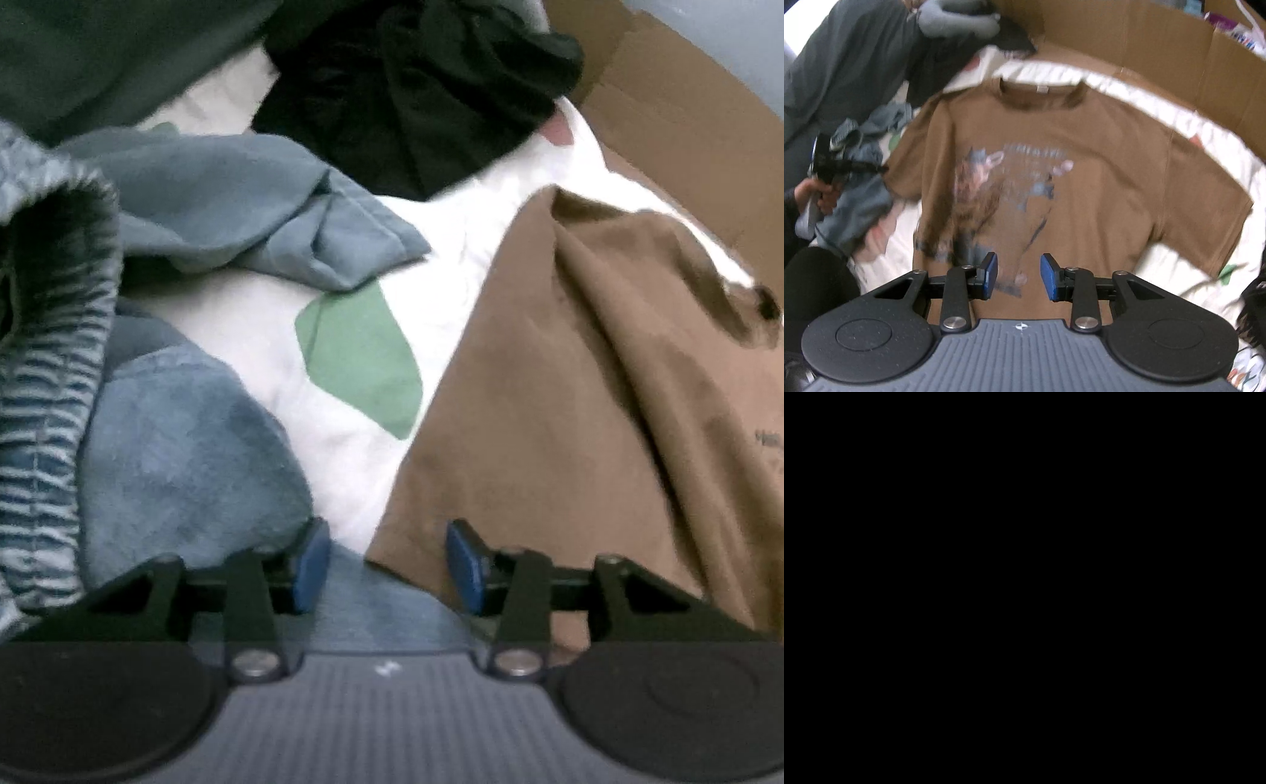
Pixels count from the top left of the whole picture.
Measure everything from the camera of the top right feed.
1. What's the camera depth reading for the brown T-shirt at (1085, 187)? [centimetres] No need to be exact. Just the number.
33
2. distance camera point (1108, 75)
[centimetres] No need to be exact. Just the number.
46
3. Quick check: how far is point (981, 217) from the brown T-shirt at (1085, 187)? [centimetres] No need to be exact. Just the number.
17
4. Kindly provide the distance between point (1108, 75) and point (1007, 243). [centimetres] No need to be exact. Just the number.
47
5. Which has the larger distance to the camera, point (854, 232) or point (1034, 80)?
point (1034, 80)
